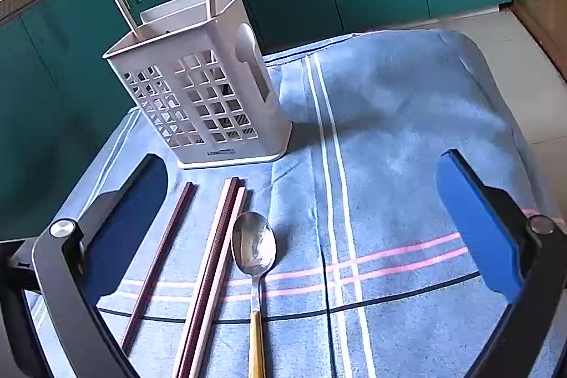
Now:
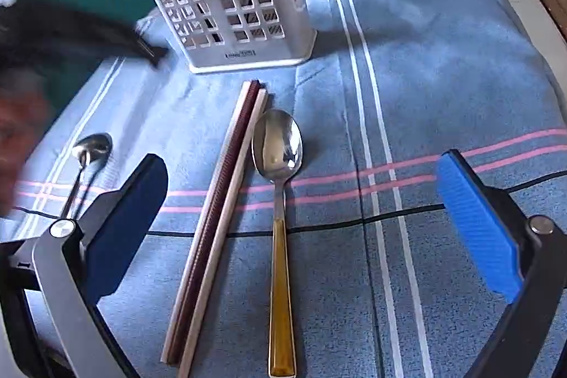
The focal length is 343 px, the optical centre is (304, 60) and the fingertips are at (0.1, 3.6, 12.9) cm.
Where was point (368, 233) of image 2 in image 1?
[332, 322]
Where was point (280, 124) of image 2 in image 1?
[253, 225]
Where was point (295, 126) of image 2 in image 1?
[266, 229]
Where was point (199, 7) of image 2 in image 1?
[177, 113]
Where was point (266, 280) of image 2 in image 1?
[245, 360]
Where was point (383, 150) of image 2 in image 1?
[347, 246]
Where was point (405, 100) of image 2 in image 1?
[371, 193]
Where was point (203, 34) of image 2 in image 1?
[185, 135]
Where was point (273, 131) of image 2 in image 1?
[247, 232]
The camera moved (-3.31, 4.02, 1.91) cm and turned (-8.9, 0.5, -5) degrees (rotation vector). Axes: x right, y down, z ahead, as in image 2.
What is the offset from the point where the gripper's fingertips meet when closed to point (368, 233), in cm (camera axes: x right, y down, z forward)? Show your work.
In image 1: (332, 322)
Lens distortion: too large to triangulate
Estimated depth ≈ 17.4 cm
Right of the camera ≈ 3.6 cm
Down from the camera ≈ 9.8 cm
Offset = (right, down, depth) - fingertips = (3.6, 9.8, 17.4) - (0.1, 3.6, 12.9) = (3.5, 6.2, 4.5) cm
Would the fingertips close on that exact spot? no
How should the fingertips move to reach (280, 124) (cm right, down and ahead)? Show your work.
In image 1: (253, 225)
Lens distortion: too large to triangulate
Estimated depth ≈ 23.8 cm
Right of the camera = (x - centre x) · depth / focal length = (280 - 304) · 23.8 / 343 = -1.7 cm
Down from the camera = (y - centre y) · depth / focal length = (124 - 60) · 23.8 / 343 = 4.4 cm
Offset = (right, down, depth) - fingertips = (-1.7, 4.4, 23.8) - (0.1, 3.6, 12.9) = (-1.8, 0.8, 10.9) cm
Would the fingertips close on that exact spot? no
